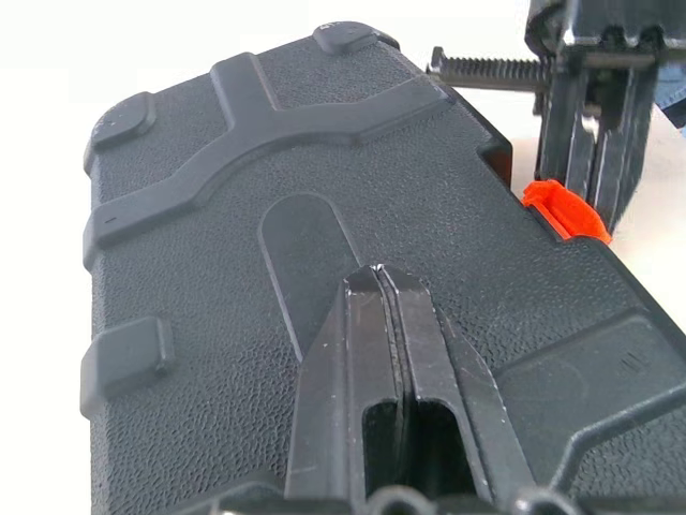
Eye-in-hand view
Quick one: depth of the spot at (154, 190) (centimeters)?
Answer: Somewhere near 14.6 cm.
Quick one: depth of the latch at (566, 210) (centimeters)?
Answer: Somewhere near 11.9 cm.
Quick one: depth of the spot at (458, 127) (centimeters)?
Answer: Somewhere near 14.0 cm.
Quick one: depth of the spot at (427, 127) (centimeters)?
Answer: Somewhere near 14.3 cm.
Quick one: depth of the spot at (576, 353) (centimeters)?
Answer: Somewhere near 9.1 cm.
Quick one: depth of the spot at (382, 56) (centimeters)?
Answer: Somewhere near 15.7 cm.
